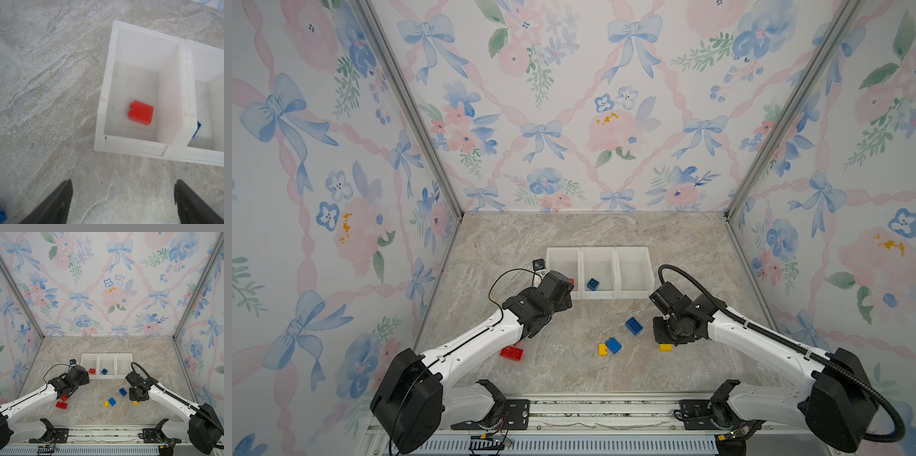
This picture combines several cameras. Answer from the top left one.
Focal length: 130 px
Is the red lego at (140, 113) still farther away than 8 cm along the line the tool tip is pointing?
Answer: yes
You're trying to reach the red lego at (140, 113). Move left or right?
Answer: right
